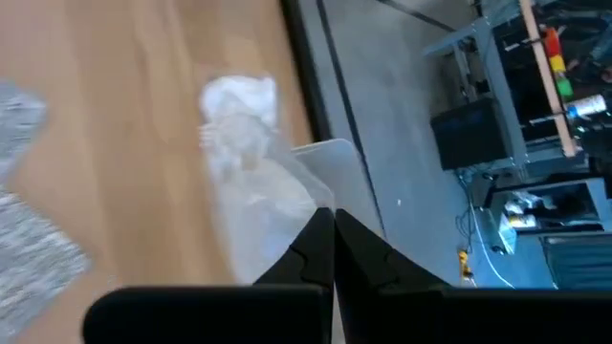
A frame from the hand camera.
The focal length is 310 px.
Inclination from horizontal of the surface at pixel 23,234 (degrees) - 2°
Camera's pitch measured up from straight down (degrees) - 43°
